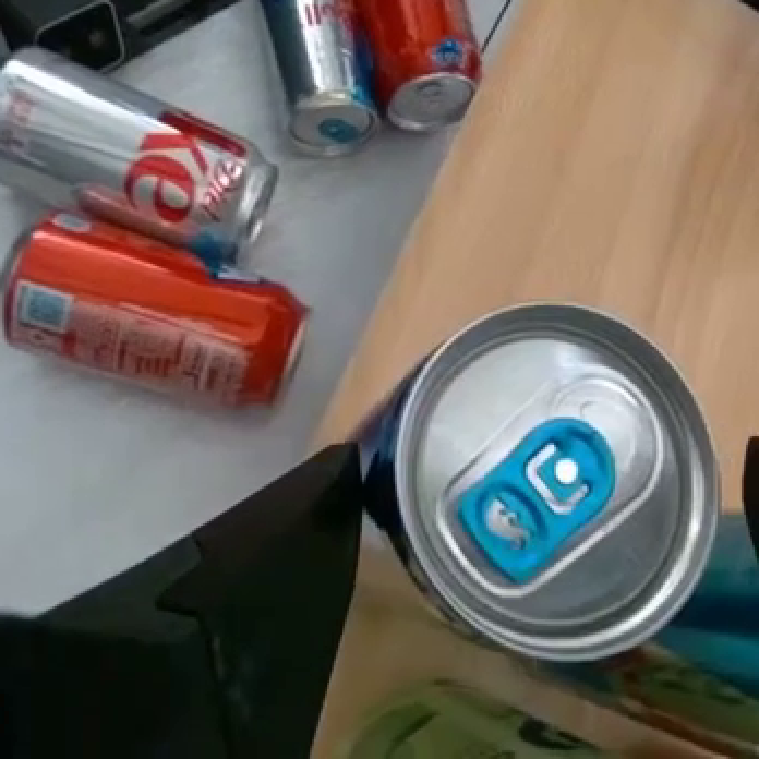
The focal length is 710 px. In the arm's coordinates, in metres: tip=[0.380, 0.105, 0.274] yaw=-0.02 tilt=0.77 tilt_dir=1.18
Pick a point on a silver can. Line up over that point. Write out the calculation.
Silver can: pixel (537, 480)
Going straight down, the gripper lands at: (552, 485)
Gap right in the picture ≈ -0.008 m
Gap up in the picture ≈ -0.002 m
Picture right, in the arm's axes = (cos(yaw), sin(yaw)) = (cos(-0.02), sin(-0.02)) = (1.000, -0.020)
Picture up, in the arm's axes = (-sin(yaw), cos(yaw)) = (0.020, 1.000)
Move = gap right · picture right + gap up · picture up = -0.008 · (1.000, -0.020) + (-0.002) · (0.020, 1.000) = (-0.008, -0.002) m
New position = tip + move = (0.380, 0.105) + (-0.008, -0.002) = (0.372, 0.103) m
Length of the move = √((-0.008)² + (-0.002)²) = 0.008 m
Lined up before moving (within 0.02 m)? 0.008 < 0.02, so yes
